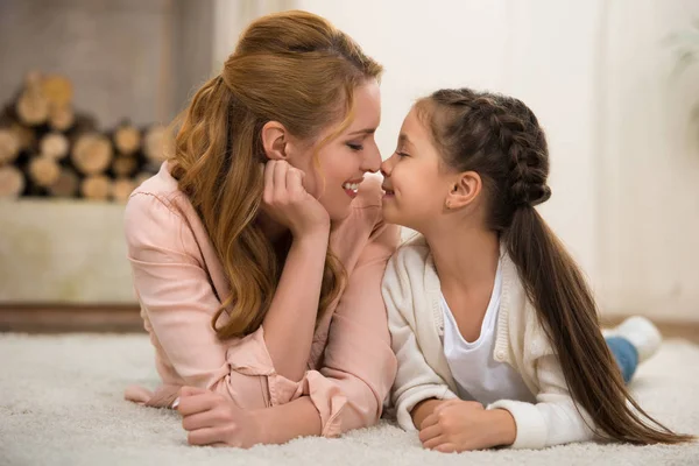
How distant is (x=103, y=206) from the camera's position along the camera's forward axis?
3656 millimetres

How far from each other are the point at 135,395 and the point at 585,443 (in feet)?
2.96

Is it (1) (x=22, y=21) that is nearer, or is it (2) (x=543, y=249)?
(2) (x=543, y=249)

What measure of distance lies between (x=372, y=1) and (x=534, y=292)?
2.18 metres

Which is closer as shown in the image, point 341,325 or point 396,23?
point 341,325

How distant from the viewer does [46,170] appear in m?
3.75

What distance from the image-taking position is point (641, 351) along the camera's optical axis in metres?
2.17

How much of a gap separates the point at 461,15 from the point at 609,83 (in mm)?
722

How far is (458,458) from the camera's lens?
131cm

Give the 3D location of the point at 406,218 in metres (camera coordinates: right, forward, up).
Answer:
(0.10, 1.60, 0.03)

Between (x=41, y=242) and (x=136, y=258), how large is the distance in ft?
7.40

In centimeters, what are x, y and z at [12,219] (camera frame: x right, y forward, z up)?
(-141, 360, 6)

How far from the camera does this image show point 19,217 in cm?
361

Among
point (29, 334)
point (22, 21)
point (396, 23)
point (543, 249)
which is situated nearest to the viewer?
point (543, 249)

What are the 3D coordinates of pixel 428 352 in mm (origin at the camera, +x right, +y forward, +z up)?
(147, 1611, -223)

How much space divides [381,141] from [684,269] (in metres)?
1.46

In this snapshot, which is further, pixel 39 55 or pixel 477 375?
pixel 39 55

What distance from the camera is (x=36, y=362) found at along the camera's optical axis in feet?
7.45

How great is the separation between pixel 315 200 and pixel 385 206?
156 millimetres

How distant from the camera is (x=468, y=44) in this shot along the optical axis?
3412mm

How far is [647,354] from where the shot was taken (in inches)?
86.4

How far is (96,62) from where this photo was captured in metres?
4.21

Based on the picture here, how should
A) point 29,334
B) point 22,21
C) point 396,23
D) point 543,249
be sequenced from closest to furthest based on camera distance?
point 543,249
point 29,334
point 396,23
point 22,21
